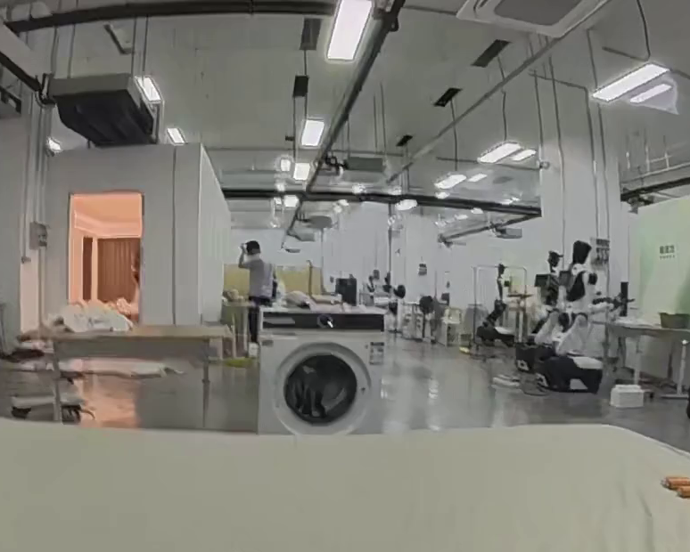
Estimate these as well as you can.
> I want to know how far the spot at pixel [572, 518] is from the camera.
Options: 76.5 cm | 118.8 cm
76.5 cm
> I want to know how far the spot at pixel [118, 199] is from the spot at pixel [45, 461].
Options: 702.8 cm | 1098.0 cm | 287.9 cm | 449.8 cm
702.8 cm
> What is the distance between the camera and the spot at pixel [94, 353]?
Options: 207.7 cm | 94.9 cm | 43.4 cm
207.7 cm
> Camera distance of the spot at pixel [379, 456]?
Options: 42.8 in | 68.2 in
42.8 in
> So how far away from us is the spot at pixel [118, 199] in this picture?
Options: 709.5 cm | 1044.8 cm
709.5 cm
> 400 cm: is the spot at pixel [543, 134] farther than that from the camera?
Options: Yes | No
Yes
